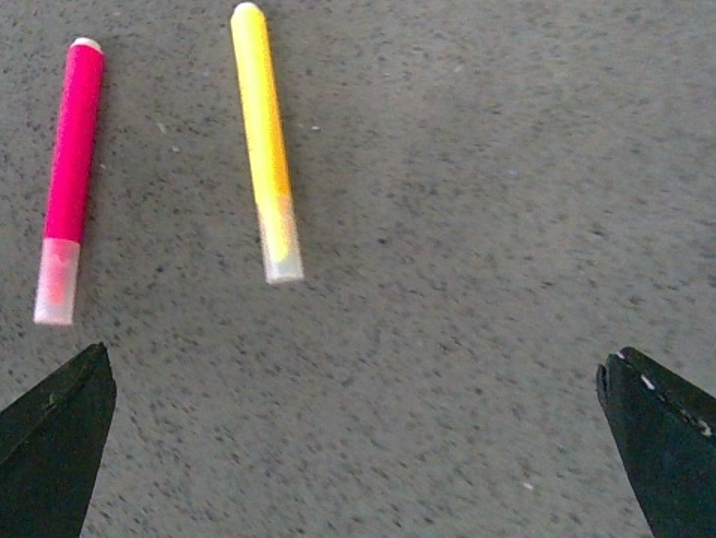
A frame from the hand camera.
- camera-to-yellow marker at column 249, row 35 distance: 27 centimetres
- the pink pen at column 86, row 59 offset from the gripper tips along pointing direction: 20 centimetres
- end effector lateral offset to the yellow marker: 3 centimetres to the left
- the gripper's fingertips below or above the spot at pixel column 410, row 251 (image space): below
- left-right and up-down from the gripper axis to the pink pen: 11 centimetres to the left, then 0 centimetres up
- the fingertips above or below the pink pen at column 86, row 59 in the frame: below
